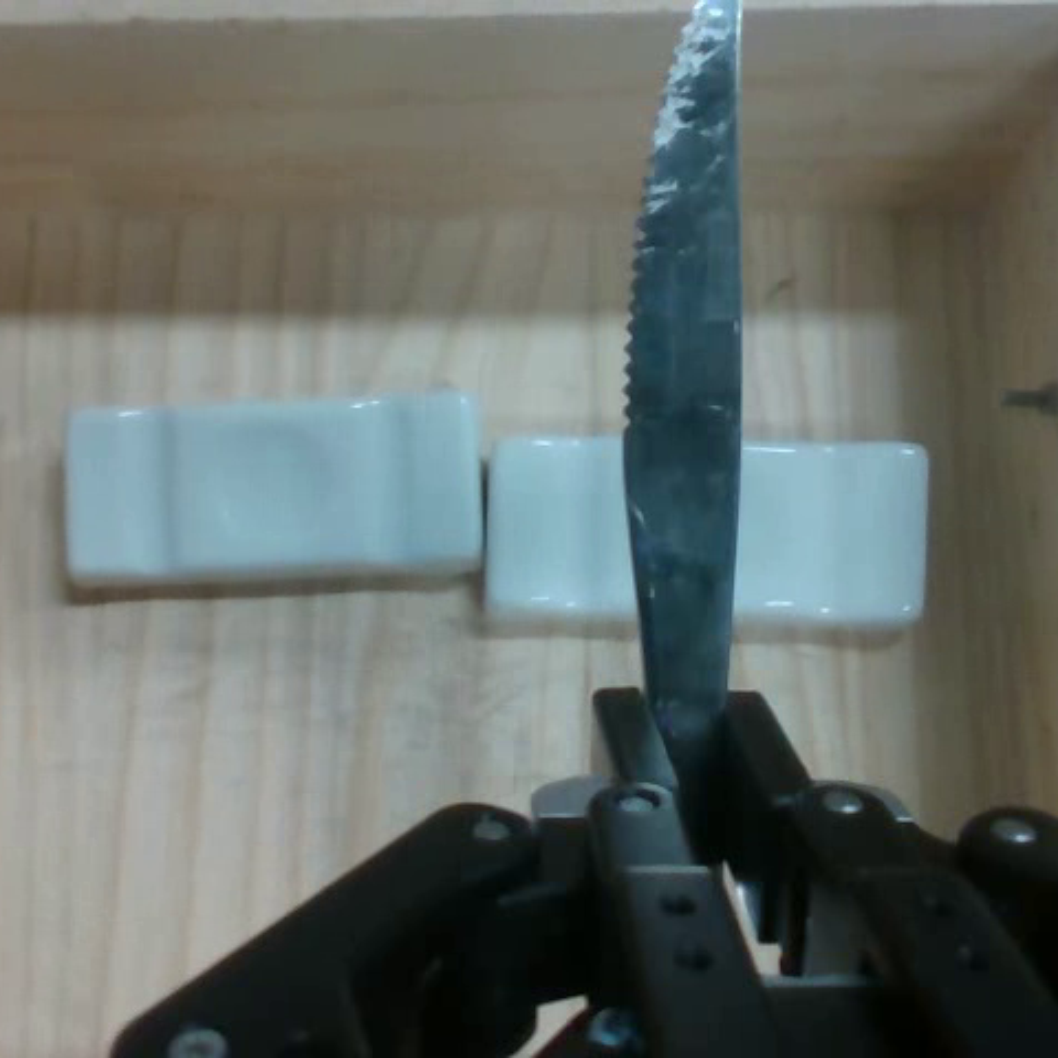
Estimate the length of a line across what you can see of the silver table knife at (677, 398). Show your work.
Real span ≈ 1.4 cm
Endpoints: (629, 398), (741, 398)
Span in the image = 741 - 629 = 112 px
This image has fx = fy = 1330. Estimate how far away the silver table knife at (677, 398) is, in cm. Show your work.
Distance = focal length · real span / span in the image = 1330 · 1.4 / 112 = 16.6 cm
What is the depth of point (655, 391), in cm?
17.0
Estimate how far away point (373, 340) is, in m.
0.361
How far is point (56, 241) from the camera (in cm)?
37.3
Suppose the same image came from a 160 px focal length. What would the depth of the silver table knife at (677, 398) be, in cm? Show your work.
Distance = focal length · real span / span in the image = 160 · 1.4 / 112 = 2.0 cm
